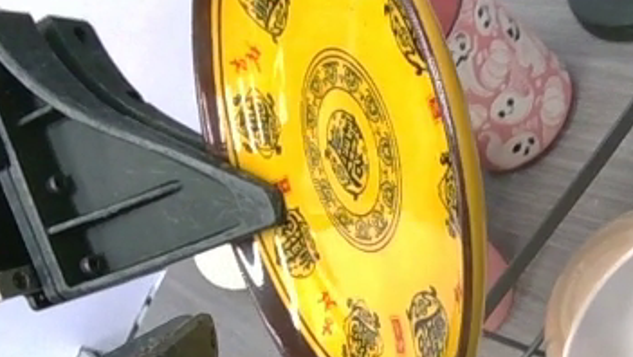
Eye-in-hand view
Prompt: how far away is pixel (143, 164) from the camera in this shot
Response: 27.4cm

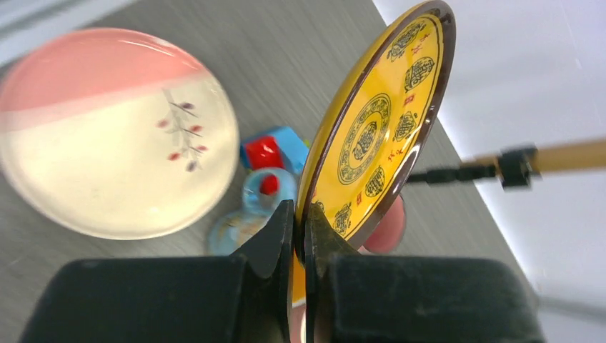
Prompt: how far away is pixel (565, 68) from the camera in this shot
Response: 49.5cm

